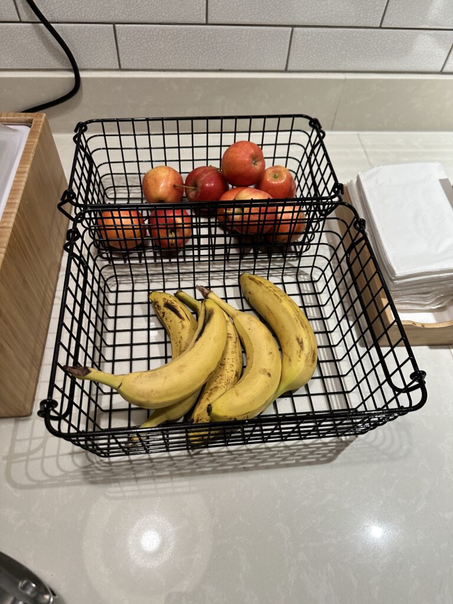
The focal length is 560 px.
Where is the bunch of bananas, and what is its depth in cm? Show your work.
Pixel: (220, 358)
Edges: (75, 376), (310, 327)
Apparent span = sqrt((310 - 75)^2 + (376 - 327)^2) = 240 px
Real span ≈ 24.0 cm
Distance = focal length * real span / apparent span = 560 * 24.0 / 240 = 56.0 cm
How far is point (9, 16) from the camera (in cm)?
69.6
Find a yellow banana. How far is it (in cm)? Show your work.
Pixel: (173, 371)
Edges: (120, 393), (226, 338)
Apparent span = sqrt((226 - 120)^2 + (393 - 338)^2) = 119 px
Real span ≈ 11.0 cm
Distance = focal length * real span / apparent span = 560 * 11.0 / 119 = 51.8 cm
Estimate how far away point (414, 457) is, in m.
0.574
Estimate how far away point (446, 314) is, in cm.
64.4
